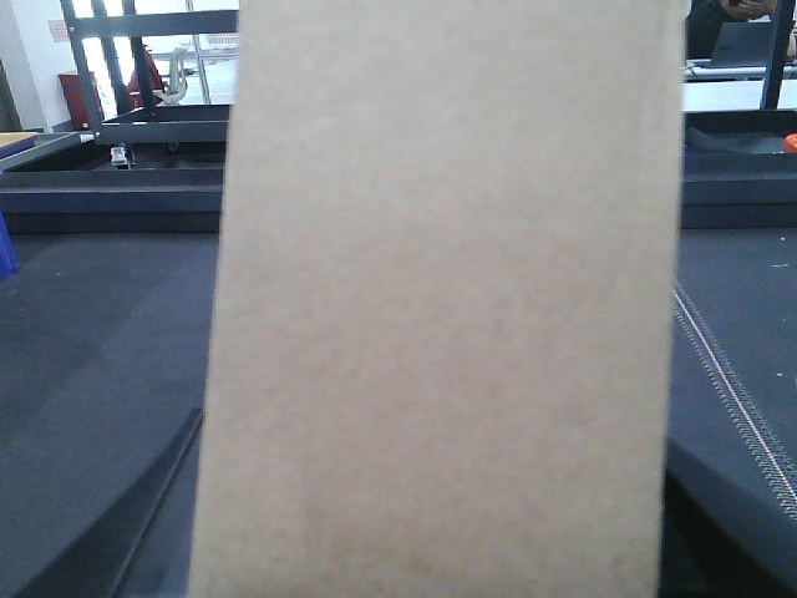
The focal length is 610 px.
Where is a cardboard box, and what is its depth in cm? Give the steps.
Location: (448, 287)
Edge pixels: (216, 286), (670, 312)
Size in the image = √((670 - 216)² + (312 - 286)²) = 455 px
Real size ≈ 5.7 cm
Distance = focal length × real size / size in the image = 610 × 5.7 / 455 = 7.6 cm
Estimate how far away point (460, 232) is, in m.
0.076
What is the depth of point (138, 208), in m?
1.049
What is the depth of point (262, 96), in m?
0.079
